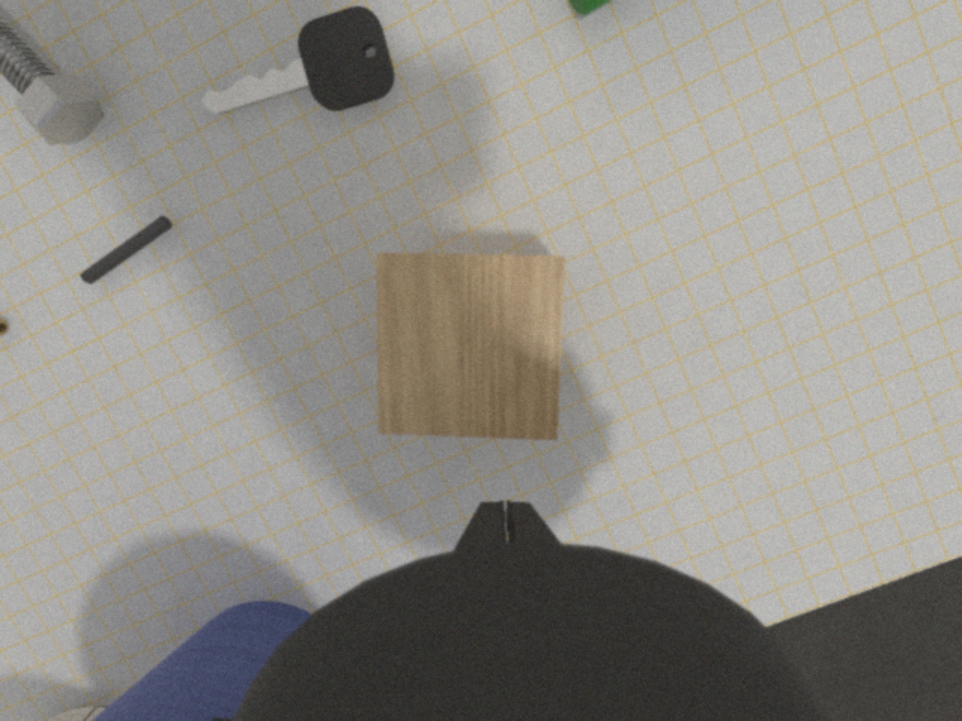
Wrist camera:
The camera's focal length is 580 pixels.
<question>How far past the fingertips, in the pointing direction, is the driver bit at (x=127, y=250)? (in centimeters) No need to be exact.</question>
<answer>Estimated 5 cm.</answer>
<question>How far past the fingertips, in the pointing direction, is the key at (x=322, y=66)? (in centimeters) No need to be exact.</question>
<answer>Estimated 5 cm.</answer>
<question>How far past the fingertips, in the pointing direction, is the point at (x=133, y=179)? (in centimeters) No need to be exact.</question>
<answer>Estimated 6 cm.</answer>
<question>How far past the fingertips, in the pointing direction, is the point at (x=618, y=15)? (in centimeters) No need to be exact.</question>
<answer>Estimated 5 cm.</answer>
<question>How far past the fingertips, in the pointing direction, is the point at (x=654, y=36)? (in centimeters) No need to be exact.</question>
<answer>Estimated 5 cm.</answer>
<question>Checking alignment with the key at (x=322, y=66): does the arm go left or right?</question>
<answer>Left, I think.</answer>
